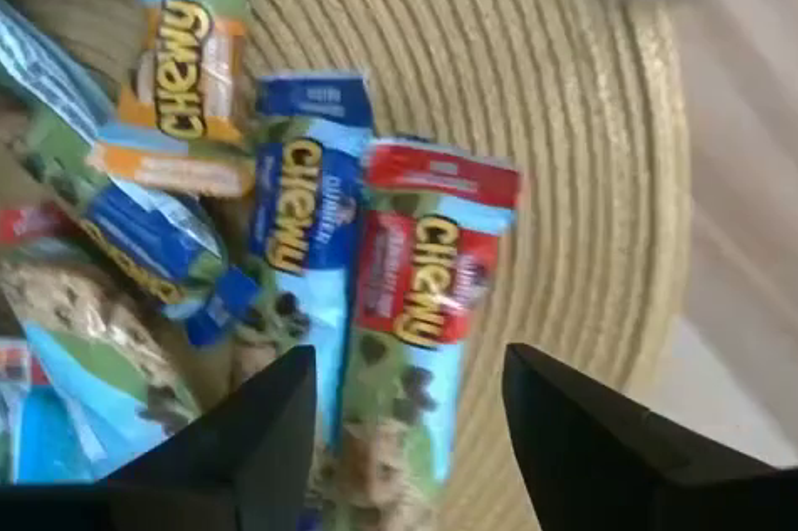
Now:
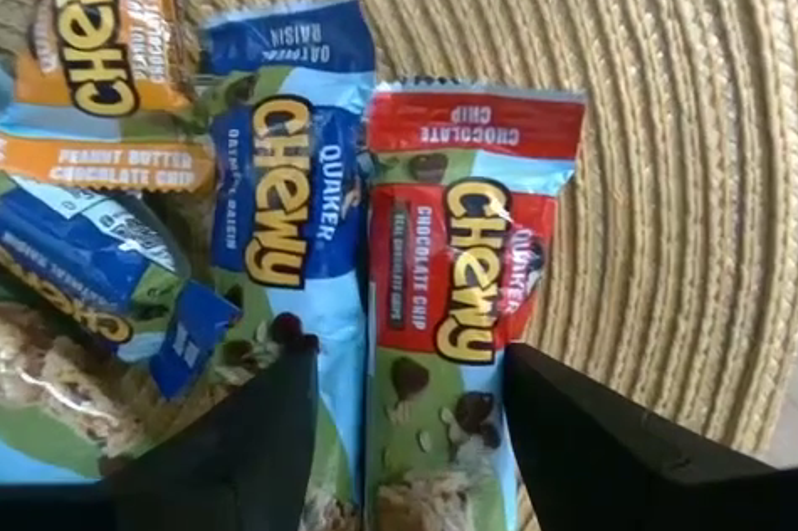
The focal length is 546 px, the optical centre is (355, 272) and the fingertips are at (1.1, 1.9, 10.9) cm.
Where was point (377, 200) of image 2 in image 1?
[367, 222]
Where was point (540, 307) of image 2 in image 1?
[482, 313]
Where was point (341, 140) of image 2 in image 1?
[341, 174]
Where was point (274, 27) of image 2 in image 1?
[309, 87]
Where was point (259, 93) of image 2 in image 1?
[291, 134]
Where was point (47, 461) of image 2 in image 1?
[110, 384]
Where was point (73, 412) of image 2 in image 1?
[133, 350]
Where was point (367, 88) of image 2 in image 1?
[364, 139]
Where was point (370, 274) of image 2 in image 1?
[356, 274]
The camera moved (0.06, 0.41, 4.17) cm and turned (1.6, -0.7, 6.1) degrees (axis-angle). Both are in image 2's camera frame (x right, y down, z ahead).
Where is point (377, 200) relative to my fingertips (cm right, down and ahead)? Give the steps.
In image 1: (367, 222)
Lens distortion: small
Corrected for the turn = (367, 222) rotated by (-1.6, 0.7, -6.1) degrees = (369, 236)
Disparity in y = 236 - 200 = 36 px
Pixels from centre = 236 - 272 = -36 px
Depth = (focal length * move down - pixels from centre * move ahead) / disparity = (546 * 0.41 - (-36) * 4.17) / 36 = (223.86 - (-150.12)) / 36 = 373.98 / 36 = 10.4 cm
Right of the camera = (x - centre x) * depth / focal length = (377 - 355) * 10.4 / 546 = 0.4 cm
Down from the camera = (y - centre y) * depth / focal length = (200 - 272) * 10.4 / 546 = -1.4 cm
Offset = (right, down, depth) - fingertips = (0.4, -1.4, 10.4) - (1.1, 1.9, 10.9) = (-0.7, -3.3, -0.5) cm
Between the fingers? no
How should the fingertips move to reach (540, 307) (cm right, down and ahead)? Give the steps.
In image 1: (482, 313)
Lens distortion: small
Corrected for the turn = (482, 313) rotated by (-1.6, 0.7, -6.1) degrees = (494, 314)
Disparity in x = 494 - 540 = -46 px
Pixels from centre = 494 - 355 = 139 px
Depth = (focal length * move right - pixels from centre * move ahead) / disparity = (546 * 0.06 - 139 * 4.17) / (-46) = (32.76 - 579.63) / (-46) = -546.87 / (-46) = 11.9 cm
Right of the camera = (x - centre x) * depth / focal length = (540 - 355) * 11.9 / 546 = 4.0 cm
Down from the camera = (y - centre y) * depth / focal length = (307 - 272) * 11.9 / 546 = 0.8 cm
Offset = (right, down, depth) - fingertips = (4.0, 0.8, 11.9) - (1.1, 1.9, 10.9) = (2.9, -1.1, 1.0) cm
Between the fingers? maybe
